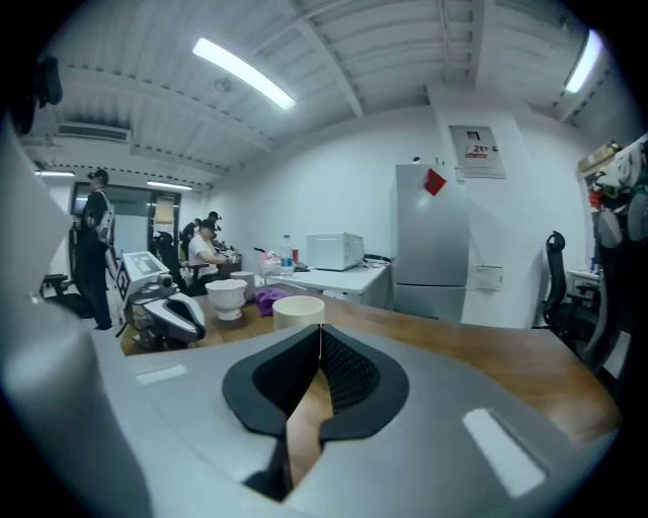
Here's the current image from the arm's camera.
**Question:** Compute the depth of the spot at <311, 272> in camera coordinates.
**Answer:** 0.97m

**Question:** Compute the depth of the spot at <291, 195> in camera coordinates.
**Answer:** 2.29m

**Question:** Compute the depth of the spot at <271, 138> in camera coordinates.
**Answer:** 2.30m

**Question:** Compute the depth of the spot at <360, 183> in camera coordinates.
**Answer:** 1.72m

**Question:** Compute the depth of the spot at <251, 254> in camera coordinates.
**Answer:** 2.86m

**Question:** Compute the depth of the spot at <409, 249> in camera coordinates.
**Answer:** 0.93m

